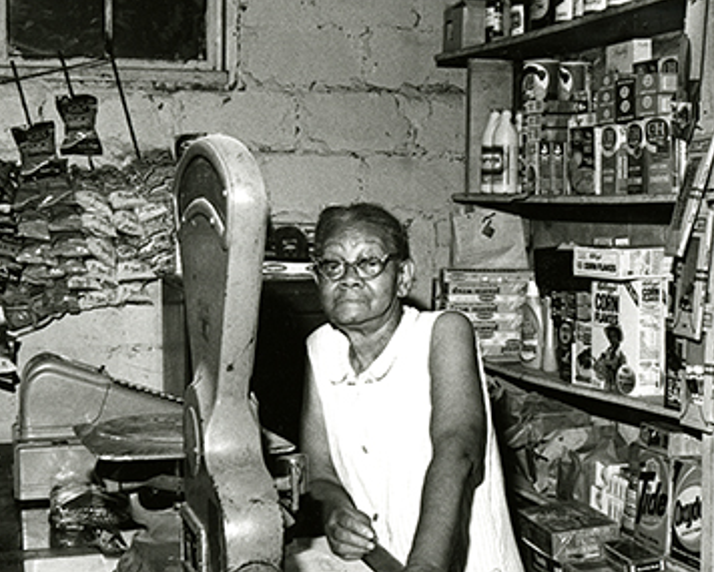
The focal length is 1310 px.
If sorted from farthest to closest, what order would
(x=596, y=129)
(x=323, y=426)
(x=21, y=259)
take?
1. (x=21, y=259)
2. (x=596, y=129)
3. (x=323, y=426)

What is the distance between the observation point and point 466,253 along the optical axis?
5027 mm

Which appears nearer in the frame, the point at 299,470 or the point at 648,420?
the point at 299,470

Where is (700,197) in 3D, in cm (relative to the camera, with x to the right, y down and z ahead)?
(87, -22, 328)

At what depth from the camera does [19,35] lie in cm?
509

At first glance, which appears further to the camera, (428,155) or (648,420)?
(428,155)

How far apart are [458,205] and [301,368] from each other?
1.10m

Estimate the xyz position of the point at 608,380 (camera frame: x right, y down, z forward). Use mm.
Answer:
(758, 284, 3903)

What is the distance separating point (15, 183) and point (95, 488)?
8.24 ft

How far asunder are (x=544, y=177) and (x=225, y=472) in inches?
113

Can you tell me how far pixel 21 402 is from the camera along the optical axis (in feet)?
11.0

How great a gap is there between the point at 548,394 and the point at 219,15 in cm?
195

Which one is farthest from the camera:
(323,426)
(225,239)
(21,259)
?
(21,259)

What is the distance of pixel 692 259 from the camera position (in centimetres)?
336

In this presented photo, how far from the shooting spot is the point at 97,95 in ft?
16.7

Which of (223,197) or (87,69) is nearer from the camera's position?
(223,197)

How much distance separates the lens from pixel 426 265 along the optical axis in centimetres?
548

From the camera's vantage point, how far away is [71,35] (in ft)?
16.9

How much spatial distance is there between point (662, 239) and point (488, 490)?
1593 millimetres

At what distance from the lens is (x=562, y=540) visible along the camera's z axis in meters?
3.93

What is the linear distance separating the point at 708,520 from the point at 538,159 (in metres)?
1.54

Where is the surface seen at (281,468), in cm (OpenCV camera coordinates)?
(-11, 26, 186)

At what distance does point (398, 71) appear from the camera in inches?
212
